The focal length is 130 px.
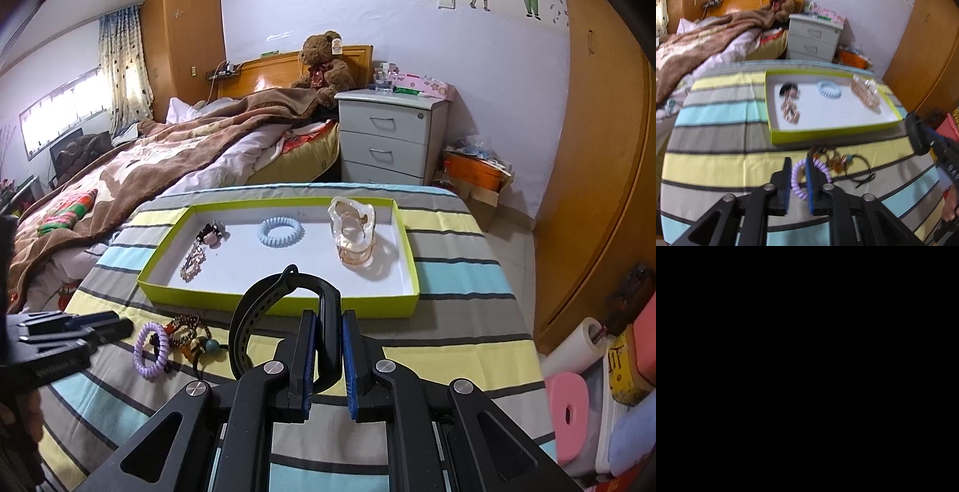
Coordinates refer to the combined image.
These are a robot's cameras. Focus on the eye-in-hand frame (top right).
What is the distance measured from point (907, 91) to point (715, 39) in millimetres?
1393

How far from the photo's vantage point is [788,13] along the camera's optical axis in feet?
2.674

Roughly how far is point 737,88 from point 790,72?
0.380 feet

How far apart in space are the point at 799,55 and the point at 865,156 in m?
1.009

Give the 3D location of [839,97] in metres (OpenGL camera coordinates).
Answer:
(0.070, 0.055, -0.284)

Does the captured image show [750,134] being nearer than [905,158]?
Yes

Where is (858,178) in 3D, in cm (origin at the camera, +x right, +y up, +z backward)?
(7.7, -8.2, -17.8)

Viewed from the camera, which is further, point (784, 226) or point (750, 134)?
point (750, 134)

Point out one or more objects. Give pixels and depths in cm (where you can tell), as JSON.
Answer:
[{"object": "black elastic", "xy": [860, 168], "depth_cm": 18.9}, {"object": "blue spiral tie", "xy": [829, 89]}, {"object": "purple spiral hair tie", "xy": [796, 184]}, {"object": "tray", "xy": [832, 132], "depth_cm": 19.5}]

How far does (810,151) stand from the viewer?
187 millimetres

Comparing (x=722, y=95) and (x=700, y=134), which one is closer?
(x=700, y=134)

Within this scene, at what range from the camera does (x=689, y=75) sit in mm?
318

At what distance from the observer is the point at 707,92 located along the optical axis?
21.9 centimetres

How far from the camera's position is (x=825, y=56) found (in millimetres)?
949

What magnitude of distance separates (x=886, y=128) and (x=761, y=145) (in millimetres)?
249

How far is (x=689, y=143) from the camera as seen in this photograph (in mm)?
146

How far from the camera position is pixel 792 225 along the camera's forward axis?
0.400 ft

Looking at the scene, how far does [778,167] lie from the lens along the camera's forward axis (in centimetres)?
16.5
